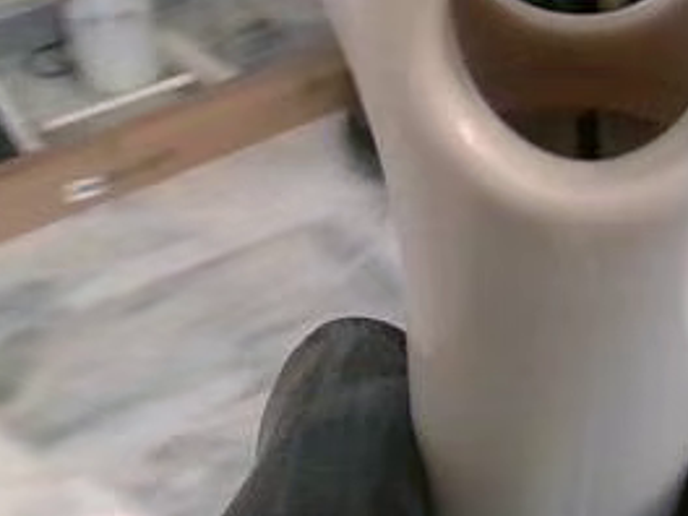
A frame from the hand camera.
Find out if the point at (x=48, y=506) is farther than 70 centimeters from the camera yes
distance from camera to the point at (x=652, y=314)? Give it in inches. approx. 2.4 inches
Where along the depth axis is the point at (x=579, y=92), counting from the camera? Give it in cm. approx. 6.3 centimeters
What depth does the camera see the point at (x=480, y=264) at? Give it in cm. approx. 6.2 centimeters
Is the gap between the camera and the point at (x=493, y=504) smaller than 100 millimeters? yes
